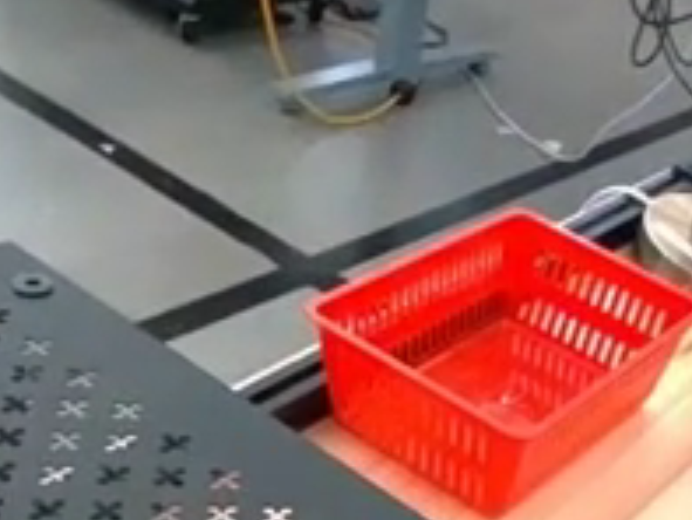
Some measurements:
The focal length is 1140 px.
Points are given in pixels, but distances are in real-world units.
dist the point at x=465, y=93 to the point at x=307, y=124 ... 49 centimeters
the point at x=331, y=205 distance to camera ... 249 centimeters
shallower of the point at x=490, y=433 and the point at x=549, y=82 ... the point at x=490, y=433
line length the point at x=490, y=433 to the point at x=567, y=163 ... 244 centimeters
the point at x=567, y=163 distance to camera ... 281 centimeters
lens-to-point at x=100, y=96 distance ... 280 centimeters
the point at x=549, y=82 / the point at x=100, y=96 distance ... 118 centimeters
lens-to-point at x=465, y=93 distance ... 309 centimeters
